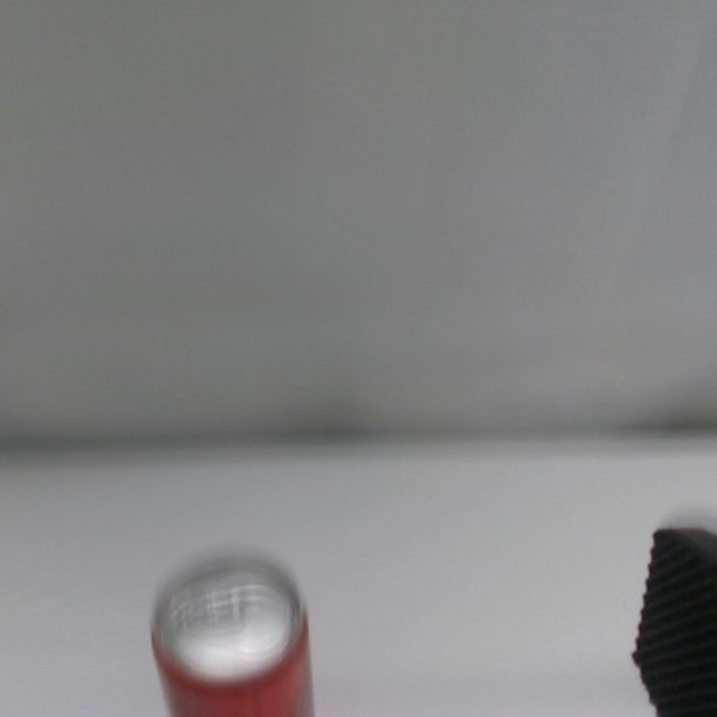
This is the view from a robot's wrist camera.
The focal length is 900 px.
### Looking at the image, is the can at <232, 648> situated on the gripper's left or right?
left

### Give the up/down error between the gripper's forward axis and the can at <232, 648>, measured in the wrist camera view. Report lengths in inches. No need to be exact.
down: 5 in

### From the tips of the fingers, how far forward along the approach axis is the can at <232, 648>? Report lengths in inches. No need to be exact.
6 in

